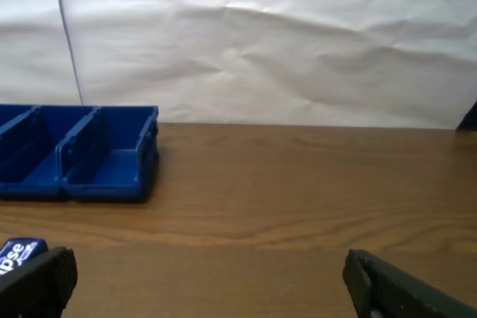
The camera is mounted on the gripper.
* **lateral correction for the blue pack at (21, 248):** Left
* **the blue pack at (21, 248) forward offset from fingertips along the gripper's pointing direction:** 0.134 metres
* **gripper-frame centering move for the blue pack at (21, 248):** Left by 0.194 metres / down by 0.138 metres
